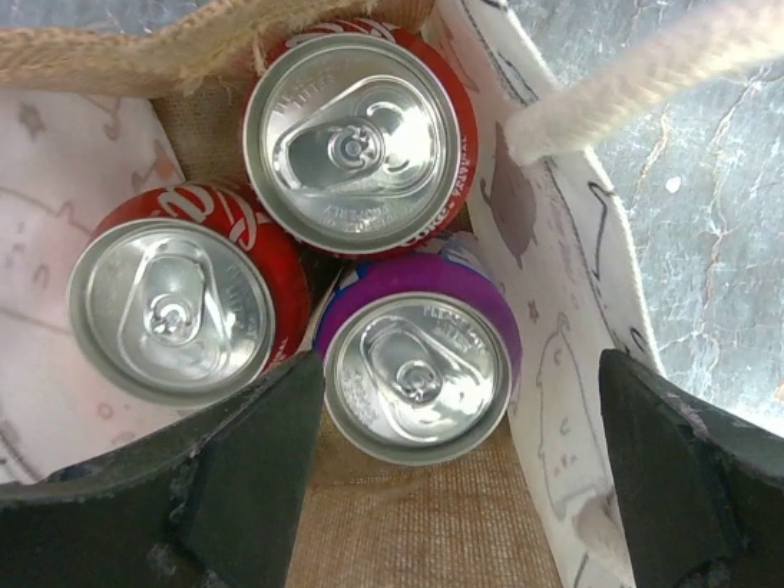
**Are the gripper fingertips closer than 0.2m to the bag @ column 502, row 535?**
yes

**Are the gripper fingertips closer than 0.14m to the red can @ column 189, row 301?**
yes

